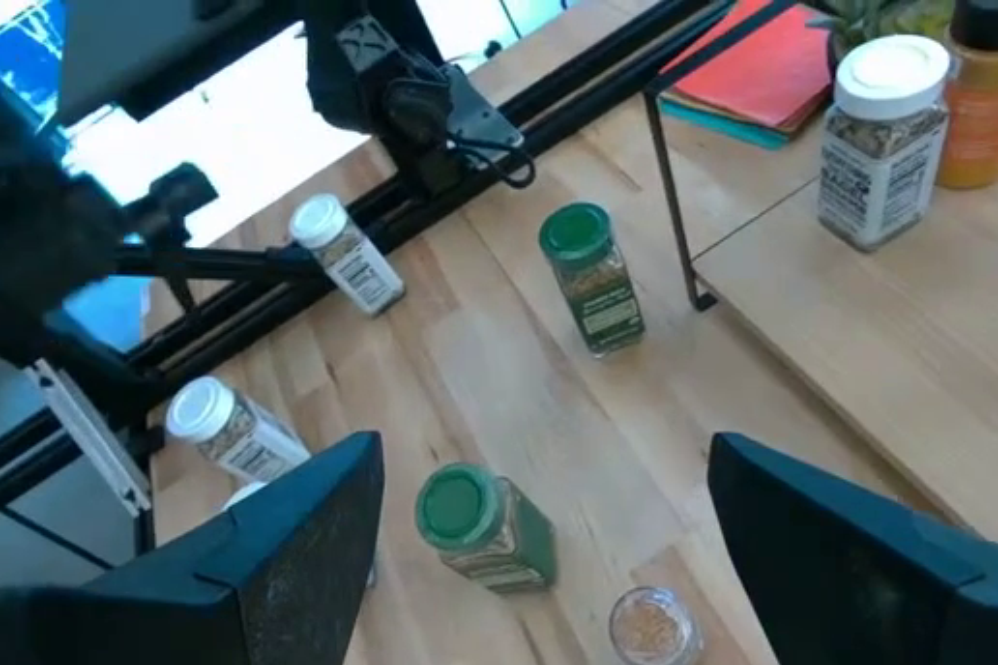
If the white cap at (894, 70) and the green-labelled jar at (486, 530) were packed in a box in reverse order from how the photo shows them, which side would the white cap at (894, 70) be on, right or left? Format: JSON
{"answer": "left"}
In the camera's view, should the gripper head left or right to get from the white cap at (894, 70) to the green-labelled jar at (486, 530)? Format: JSON
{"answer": "left"}
